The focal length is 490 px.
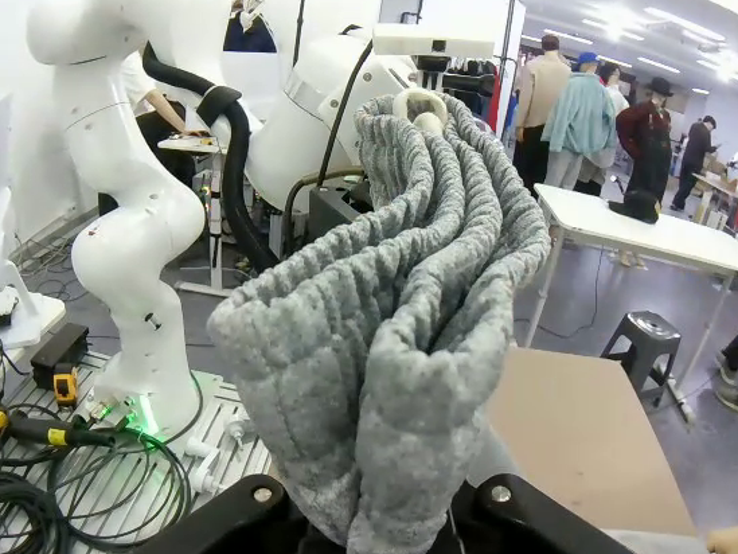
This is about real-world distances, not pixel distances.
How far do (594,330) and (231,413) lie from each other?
8.389 feet

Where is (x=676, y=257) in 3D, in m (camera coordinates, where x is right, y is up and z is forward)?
(1.209, 0.081, 1.655)

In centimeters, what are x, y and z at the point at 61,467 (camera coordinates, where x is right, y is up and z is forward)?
(-50.2, -30.5, 63.9)

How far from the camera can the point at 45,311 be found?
90.3 cm

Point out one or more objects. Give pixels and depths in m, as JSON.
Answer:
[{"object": "bunched waistband", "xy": [397, 339], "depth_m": 0.066}]

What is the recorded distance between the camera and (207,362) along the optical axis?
2098 mm

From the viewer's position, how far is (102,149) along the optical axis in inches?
24.07

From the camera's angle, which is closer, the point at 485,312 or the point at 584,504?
the point at 485,312

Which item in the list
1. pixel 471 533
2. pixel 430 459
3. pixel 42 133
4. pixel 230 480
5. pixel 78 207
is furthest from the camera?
pixel 78 207

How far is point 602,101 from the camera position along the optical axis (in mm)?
3403

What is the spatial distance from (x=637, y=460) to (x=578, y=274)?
10.318 ft

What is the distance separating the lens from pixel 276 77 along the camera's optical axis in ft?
7.089

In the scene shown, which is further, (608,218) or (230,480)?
(608,218)

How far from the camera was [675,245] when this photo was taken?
5.627 feet

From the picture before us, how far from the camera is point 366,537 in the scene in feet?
0.239

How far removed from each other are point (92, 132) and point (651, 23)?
6.316m

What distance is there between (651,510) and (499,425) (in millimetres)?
265

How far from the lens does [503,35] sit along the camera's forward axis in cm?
413.7
